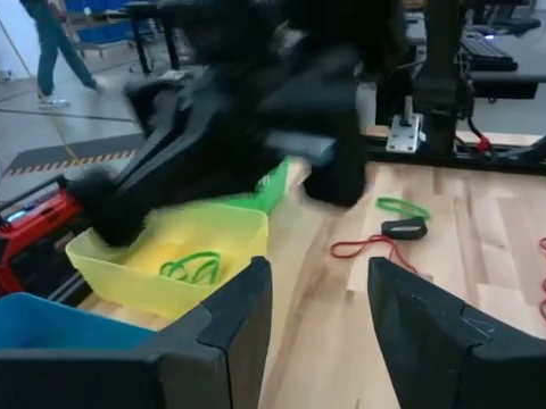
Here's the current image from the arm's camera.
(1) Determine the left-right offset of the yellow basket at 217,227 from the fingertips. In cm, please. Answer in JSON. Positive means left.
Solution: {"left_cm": 9.5}
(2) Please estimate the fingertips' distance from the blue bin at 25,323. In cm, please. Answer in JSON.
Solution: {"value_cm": 33.5}
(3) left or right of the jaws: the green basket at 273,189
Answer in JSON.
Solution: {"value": "left"}
